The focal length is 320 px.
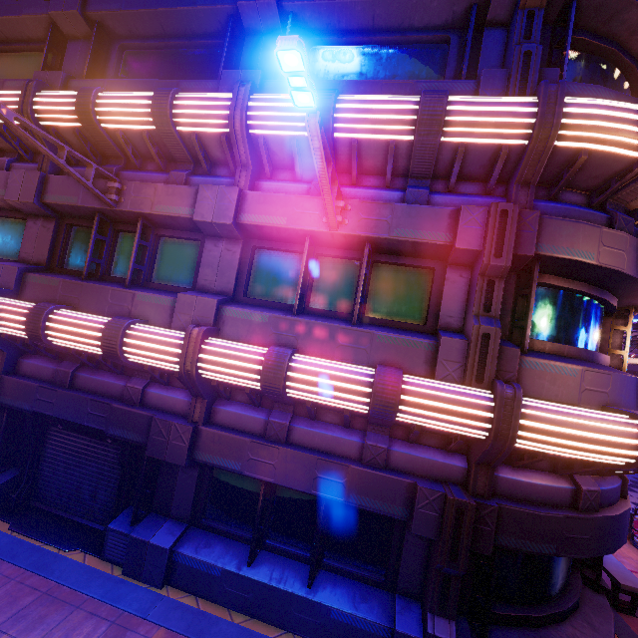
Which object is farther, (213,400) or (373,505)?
(213,400)

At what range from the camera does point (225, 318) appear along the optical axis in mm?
6227

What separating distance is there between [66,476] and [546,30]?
531 inches

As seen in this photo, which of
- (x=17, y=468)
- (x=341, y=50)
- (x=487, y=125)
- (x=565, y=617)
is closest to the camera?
(x=487, y=125)

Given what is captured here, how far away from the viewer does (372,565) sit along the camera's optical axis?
597 cm

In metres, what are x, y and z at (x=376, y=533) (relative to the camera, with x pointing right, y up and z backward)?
(1.08, -4.05, -6.01)

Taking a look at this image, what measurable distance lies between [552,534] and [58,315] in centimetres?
964

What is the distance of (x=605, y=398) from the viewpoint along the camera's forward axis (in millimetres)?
5230

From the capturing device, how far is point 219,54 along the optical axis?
7637 millimetres

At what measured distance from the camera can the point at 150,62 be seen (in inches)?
316

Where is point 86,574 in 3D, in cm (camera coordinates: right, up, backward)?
(-430, -472, -589)

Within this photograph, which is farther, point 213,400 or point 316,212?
point 213,400

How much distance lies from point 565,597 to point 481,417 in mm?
4708

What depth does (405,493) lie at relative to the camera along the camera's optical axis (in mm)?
5309

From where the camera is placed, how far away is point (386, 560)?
5.93 m

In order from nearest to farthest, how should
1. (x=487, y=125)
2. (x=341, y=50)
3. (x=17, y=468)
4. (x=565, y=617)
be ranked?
1. (x=487, y=125)
2. (x=565, y=617)
3. (x=341, y=50)
4. (x=17, y=468)

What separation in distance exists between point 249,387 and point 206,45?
26.7 feet

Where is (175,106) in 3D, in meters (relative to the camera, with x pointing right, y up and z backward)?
(-2.80, 4.16, -6.24)

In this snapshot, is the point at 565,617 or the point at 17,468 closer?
the point at 565,617

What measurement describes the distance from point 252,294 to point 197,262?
4.72 ft

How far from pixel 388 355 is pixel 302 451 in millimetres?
2321

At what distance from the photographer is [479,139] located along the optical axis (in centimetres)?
522

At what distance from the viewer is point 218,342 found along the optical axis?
18.7 feet
